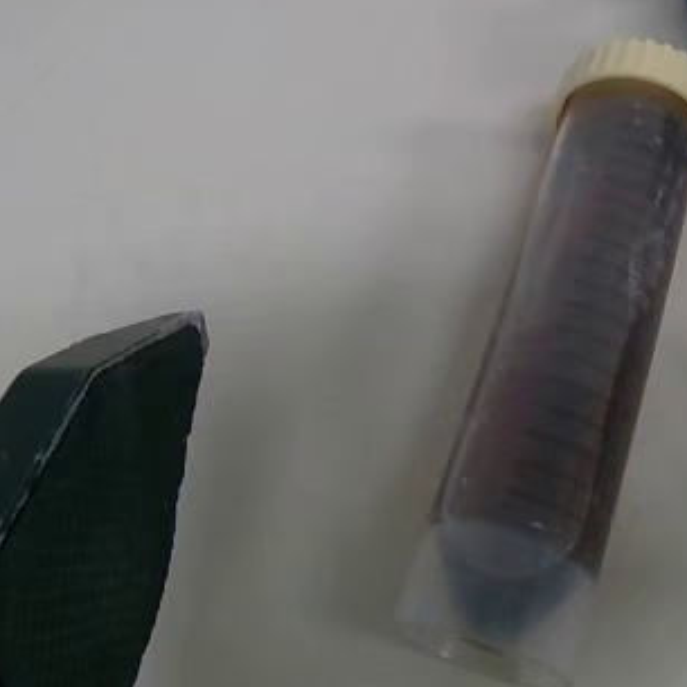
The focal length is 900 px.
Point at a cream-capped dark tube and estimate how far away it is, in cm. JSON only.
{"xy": [507, 564], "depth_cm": 12.2}
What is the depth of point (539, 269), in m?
0.154
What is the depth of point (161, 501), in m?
0.087
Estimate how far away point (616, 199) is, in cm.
15.6
